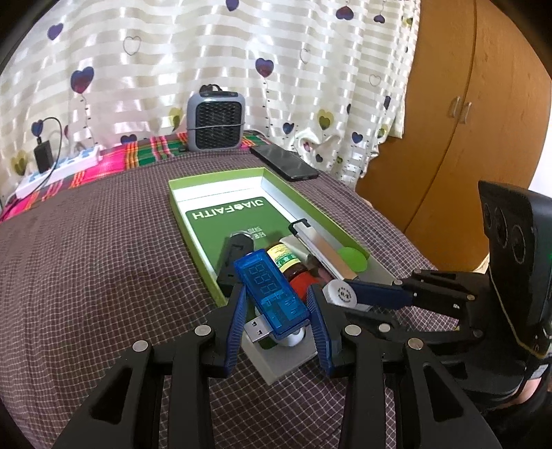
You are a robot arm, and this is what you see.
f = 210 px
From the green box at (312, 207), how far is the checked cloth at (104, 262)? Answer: Approx. 24.7 centimetres.
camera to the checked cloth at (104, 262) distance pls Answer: Approx. 16.9 centimetres.
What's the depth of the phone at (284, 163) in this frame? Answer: Approx. 40.1 centimetres.
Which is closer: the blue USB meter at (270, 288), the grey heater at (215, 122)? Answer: The blue USB meter.
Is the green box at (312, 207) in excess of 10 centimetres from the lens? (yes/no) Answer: Yes.
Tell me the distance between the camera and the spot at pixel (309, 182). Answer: Approx. 37.5 centimetres.
